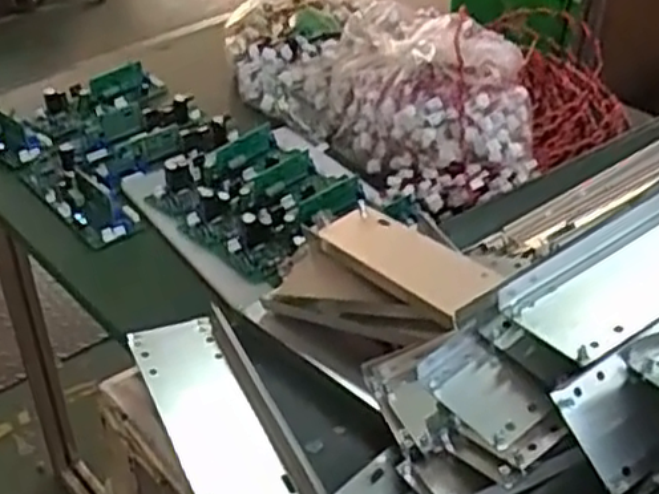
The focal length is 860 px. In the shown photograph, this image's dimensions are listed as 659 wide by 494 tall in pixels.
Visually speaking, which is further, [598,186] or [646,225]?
[598,186]

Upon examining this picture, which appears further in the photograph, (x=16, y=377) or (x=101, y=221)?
(x=16, y=377)

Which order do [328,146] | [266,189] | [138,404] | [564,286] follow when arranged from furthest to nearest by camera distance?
[328,146]
[266,189]
[138,404]
[564,286]

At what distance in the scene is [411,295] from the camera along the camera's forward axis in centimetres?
59.5

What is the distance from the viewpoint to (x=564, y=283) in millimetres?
502

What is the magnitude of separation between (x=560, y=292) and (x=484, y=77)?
0.48 metres

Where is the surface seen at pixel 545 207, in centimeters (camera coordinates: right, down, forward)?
(18.3, -3.3, 74.8)

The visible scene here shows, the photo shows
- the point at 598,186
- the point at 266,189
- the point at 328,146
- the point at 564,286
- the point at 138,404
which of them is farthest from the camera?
the point at 328,146

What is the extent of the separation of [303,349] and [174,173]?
0.34 metres

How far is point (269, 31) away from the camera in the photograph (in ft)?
3.69

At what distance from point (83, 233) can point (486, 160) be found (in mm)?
418

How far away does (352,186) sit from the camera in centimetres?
85.6

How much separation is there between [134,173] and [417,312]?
0.46m

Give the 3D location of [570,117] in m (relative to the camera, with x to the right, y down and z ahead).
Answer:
(0.270, -0.145, 0.991)

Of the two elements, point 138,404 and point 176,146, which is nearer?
point 138,404

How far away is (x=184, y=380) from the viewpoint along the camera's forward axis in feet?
1.91

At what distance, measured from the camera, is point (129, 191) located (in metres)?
0.92

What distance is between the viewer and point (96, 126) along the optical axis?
3.259ft

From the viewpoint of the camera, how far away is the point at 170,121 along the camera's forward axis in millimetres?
1024

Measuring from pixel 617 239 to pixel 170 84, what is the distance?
2.862 ft

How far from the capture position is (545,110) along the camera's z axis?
100.2 cm

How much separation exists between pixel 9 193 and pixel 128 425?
1.521ft

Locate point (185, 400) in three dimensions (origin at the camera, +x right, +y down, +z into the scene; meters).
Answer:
(-0.099, 0.105, 0.579)
